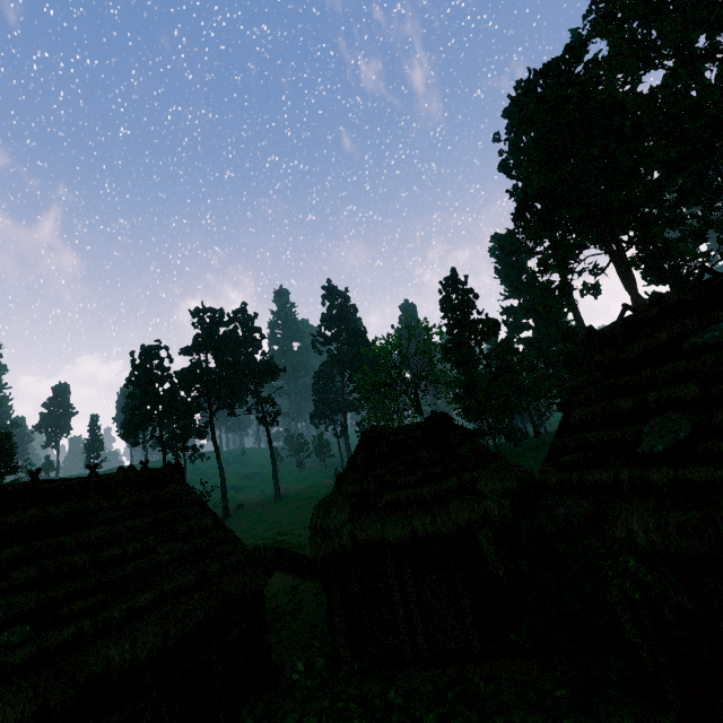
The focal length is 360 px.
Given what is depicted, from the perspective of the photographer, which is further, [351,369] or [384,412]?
[351,369]

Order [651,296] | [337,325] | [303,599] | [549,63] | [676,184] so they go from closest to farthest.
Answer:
[651,296]
[303,599]
[676,184]
[549,63]
[337,325]

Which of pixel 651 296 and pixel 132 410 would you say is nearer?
pixel 651 296

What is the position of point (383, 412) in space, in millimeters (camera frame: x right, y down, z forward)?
(3616, 8438, 59344)

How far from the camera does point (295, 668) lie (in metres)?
11.5

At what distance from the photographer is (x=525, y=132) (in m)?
58.6

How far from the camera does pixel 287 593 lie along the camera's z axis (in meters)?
17.5

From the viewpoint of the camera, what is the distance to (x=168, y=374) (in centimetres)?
6084

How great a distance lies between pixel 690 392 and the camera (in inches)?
277

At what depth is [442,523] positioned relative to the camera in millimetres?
9773

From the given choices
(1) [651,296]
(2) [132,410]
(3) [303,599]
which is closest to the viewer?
(1) [651,296]

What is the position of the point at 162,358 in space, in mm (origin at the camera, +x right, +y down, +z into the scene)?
(-33180, -470, 60156)

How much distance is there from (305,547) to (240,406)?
141 feet

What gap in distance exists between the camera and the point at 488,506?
9.60m

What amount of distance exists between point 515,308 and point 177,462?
6919 cm

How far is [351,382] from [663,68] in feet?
192

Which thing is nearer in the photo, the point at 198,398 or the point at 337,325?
the point at 198,398

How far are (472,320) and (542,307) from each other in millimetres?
16074

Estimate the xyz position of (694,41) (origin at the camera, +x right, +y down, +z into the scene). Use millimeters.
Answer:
(32729, -31506, 35562)

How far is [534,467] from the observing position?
3456 centimetres

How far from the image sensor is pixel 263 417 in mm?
64812

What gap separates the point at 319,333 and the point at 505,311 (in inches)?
1517

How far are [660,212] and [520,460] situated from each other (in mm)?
26635
